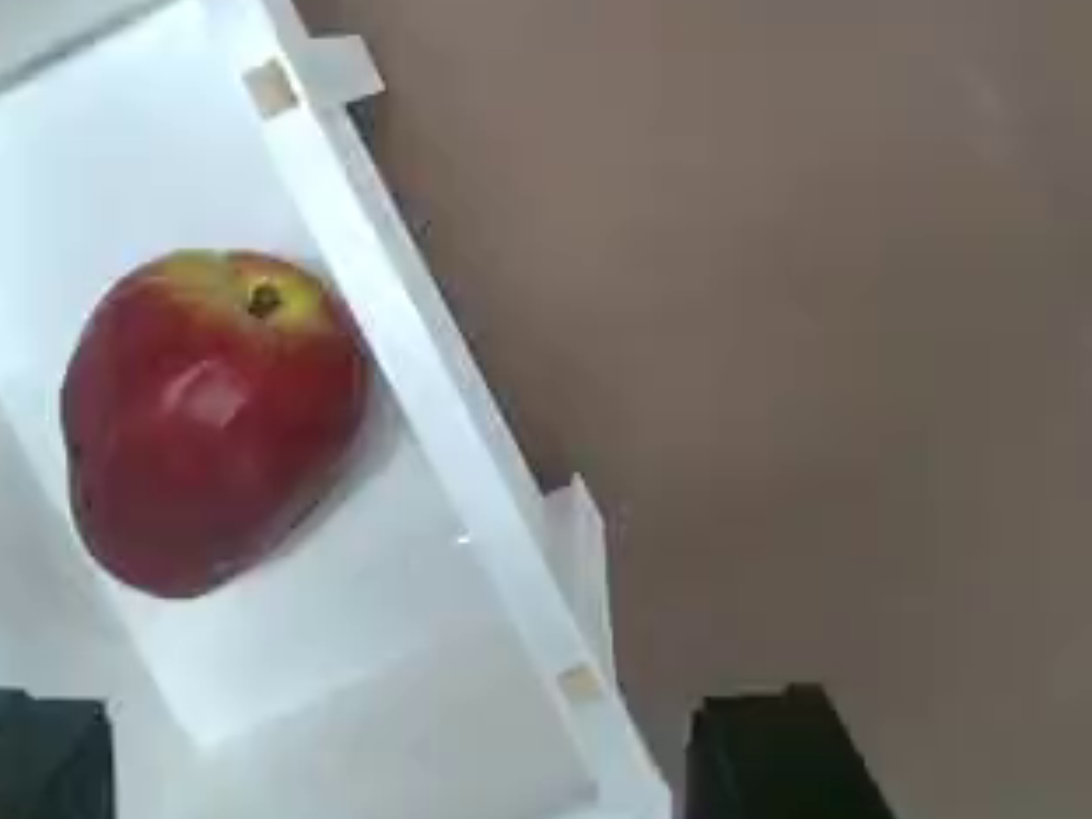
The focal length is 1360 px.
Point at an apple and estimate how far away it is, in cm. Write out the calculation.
Location: (218, 372)
Endpoints: (122, 579), (281, 260)
Span in the image = sqrt((281 - 122)^2 + (579 - 260)^2) = 356 px
Physical span ≈ 8.7 cm
Depth = focal length * physical span / span in the image = 1360 * 8.7 / 356 = 33.2 cm
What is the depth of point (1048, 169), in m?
0.360
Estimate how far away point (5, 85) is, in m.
0.365
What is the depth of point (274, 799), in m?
0.357
